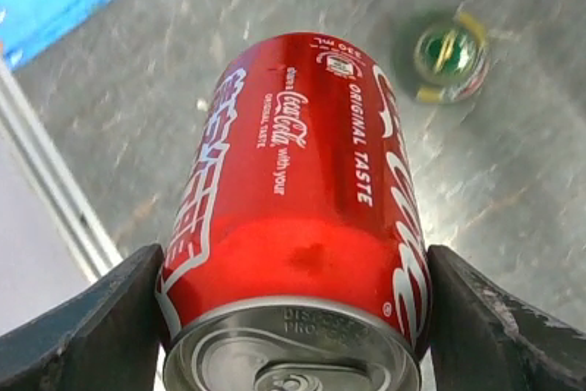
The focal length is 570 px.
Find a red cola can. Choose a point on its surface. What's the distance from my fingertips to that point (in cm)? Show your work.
Where the fingertips would meet: pixel (295, 248), depth ≈ 14.9 cm
Red cola can: pixel (293, 284), depth ≈ 10.5 cm
Ahead = object depth − fingertip depth = 10.5 − 14.9 = -4.4 cm
Right of the fingertips ≈ 0.0 cm
Down from the fingertips ≈ 0.1 cm
Distance = √(ahead² + right² + down²) = √((-4.4)² + 0.0² + 0.1²) = 4.4 cm
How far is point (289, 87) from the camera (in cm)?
15.2
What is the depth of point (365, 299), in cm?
10.7
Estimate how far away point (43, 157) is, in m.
0.546
